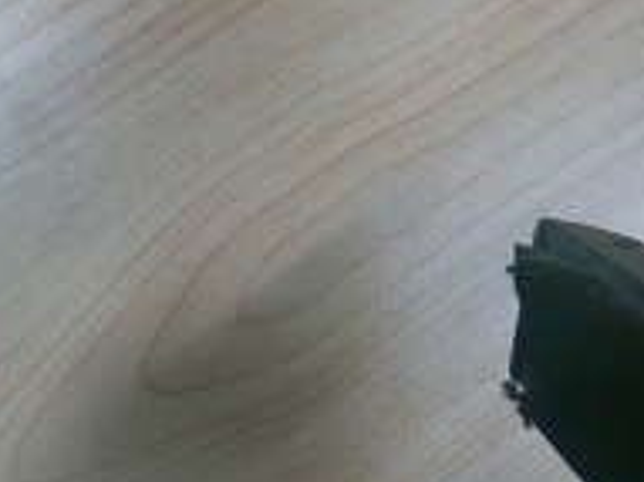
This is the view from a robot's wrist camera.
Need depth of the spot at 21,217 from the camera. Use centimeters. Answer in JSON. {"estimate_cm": 13.0}
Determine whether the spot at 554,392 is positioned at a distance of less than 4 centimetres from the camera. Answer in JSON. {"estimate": false}
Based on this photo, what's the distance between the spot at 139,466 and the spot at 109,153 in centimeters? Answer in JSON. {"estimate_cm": 5.9}
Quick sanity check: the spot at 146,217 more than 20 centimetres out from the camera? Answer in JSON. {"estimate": false}
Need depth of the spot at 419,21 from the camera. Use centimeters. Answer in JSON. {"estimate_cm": 14.5}
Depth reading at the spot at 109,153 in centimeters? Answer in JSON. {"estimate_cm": 13.3}
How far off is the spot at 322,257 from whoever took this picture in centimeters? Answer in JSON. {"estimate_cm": 13.8}
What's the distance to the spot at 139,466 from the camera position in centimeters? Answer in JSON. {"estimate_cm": 12.9}
